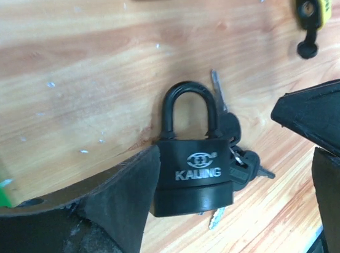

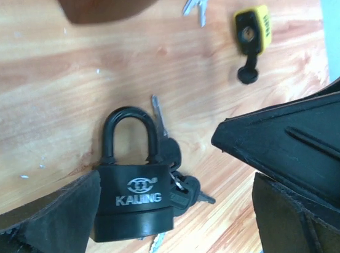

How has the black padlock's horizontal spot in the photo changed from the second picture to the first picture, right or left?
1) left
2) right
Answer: 2)
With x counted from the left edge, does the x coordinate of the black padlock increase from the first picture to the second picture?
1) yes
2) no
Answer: 2)
